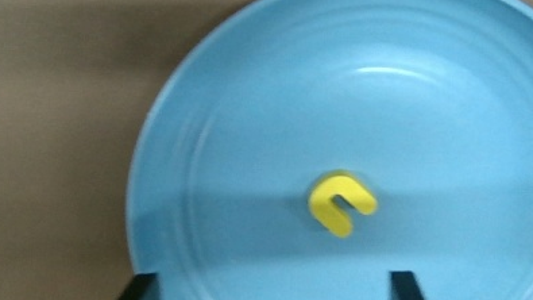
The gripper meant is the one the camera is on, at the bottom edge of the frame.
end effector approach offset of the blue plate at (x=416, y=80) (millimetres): 53
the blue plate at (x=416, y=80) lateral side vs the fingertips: right
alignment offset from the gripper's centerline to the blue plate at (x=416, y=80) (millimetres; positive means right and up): 54, 62
